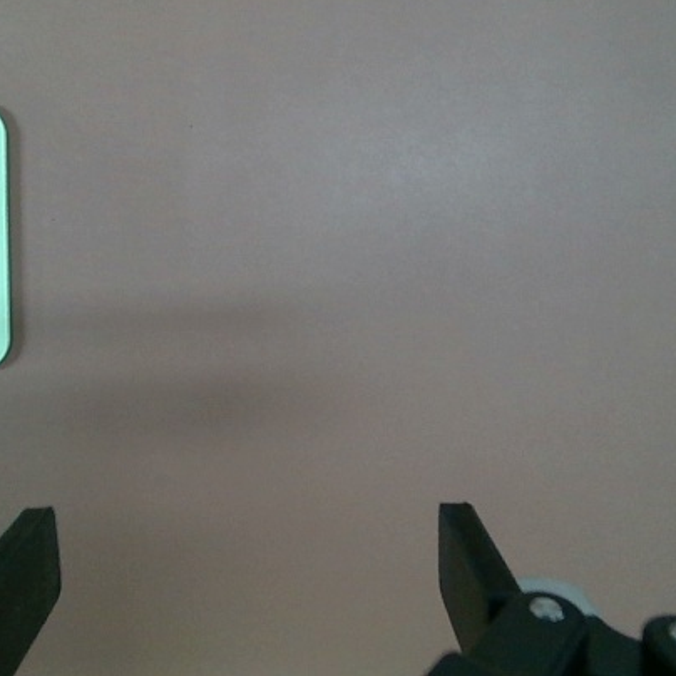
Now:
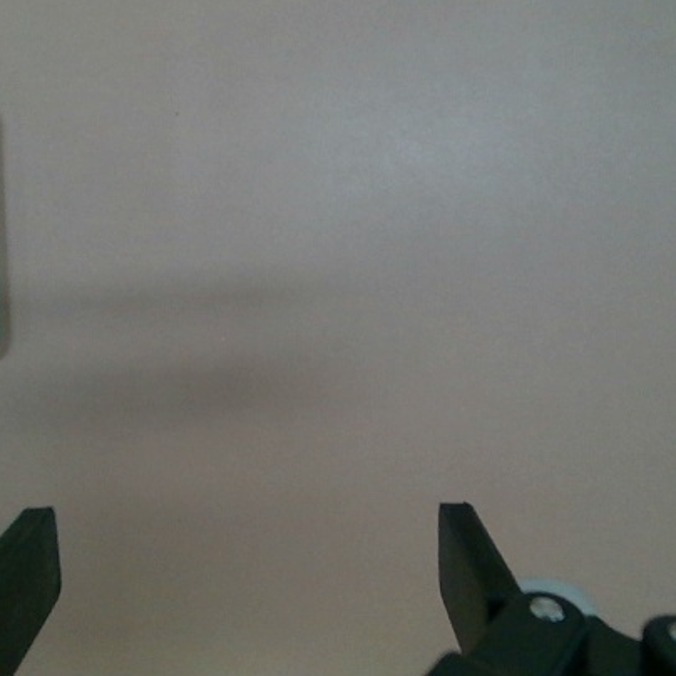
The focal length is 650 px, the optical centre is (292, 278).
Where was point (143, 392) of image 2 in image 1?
[152, 397]
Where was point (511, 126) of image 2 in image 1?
[514, 143]
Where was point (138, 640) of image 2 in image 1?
[141, 644]
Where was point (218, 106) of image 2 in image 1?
[231, 119]
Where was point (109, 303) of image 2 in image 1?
[121, 310]
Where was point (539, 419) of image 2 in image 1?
[540, 429]
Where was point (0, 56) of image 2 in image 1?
[21, 68]
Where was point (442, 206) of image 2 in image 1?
[447, 220]
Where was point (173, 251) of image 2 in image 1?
[184, 260]
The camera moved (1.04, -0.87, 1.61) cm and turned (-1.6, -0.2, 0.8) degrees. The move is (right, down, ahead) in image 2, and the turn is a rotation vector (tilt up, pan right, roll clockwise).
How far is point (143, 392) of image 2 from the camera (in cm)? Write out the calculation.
Match in image 1: (152, 397)
Lens distortion: small
Corrected for the turn = (152, 397) rotated by (1.6, 0.2, -0.8) degrees = (157, 380)
Parallax in x = 157 - 143 = 14 px
Pixels from centre = 157 - 292 = -135 px
Depth = (focal length · move right - pixels from centre · move ahead) / parallax = (650 · 1.04 - (-135) · 1.61) / 14 = (676 - (-217.35)) / 14 = 893.35 / 14 = 63.8 cm
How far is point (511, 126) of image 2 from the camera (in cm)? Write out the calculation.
Match in image 1: (514, 143)
Lens distortion: small
Corrected for the turn = (514, 143) rotated by (1.6, 0.2, -0.8) degrees = (516, 121)
Parallax in x = 516 - 511 = 5 px, too small to triangulate
Depth by eye ≈ 59.0 cm
